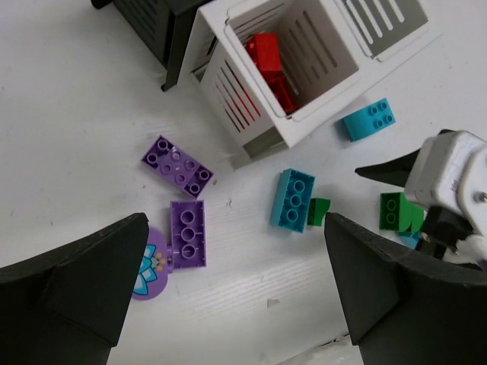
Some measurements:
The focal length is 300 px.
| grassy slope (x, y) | not visible |
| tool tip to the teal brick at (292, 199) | 18.8 centimetres |
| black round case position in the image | not in frame |
